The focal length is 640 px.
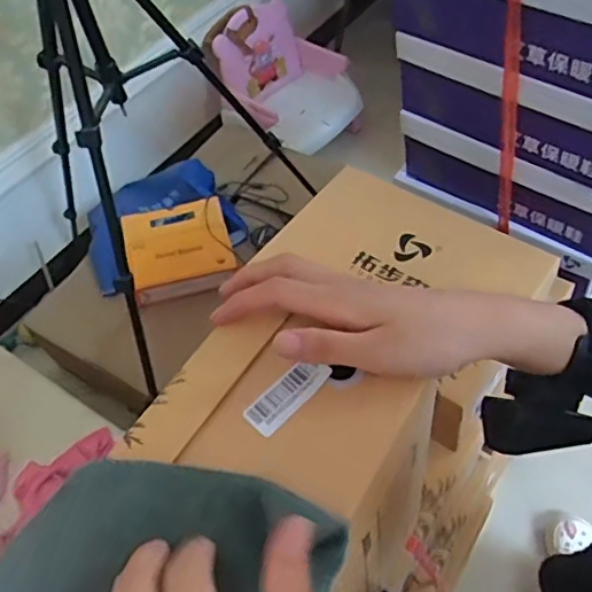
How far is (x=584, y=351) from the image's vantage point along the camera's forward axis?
33.9 centimetres

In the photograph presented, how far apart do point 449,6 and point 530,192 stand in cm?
26.7

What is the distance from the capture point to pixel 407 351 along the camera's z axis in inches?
12.70

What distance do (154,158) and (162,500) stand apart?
6.192 feet

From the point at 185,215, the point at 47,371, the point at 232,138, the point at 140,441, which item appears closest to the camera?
the point at 140,441

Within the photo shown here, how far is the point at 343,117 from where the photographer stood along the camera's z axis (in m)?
1.98

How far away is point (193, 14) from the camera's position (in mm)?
1827

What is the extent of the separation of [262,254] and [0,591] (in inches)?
20.99

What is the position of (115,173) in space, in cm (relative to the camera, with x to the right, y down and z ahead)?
(-57.1, -39.3, 206.5)

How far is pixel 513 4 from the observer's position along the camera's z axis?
62.2cm

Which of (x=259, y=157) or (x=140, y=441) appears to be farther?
(x=259, y=157)

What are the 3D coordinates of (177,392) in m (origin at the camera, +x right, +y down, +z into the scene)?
(-0.062, 0.050, 0.349)

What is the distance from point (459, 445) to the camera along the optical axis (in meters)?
0.73

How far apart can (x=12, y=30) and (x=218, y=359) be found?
139.9 cm

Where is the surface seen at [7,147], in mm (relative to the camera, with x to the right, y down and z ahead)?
(-699, -365, 1596)

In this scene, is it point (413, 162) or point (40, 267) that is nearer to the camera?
point (413, 162)

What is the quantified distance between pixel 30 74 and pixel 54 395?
783mm

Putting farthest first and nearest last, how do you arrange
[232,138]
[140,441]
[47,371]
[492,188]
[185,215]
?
[232,138] → [47,371] → [185,215] → [492,188] → [140,441]

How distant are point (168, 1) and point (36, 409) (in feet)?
3.90

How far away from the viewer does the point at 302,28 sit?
2.29 metres

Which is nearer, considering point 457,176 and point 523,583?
point 457,176

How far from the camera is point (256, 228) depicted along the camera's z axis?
1.57m

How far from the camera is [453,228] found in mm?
750
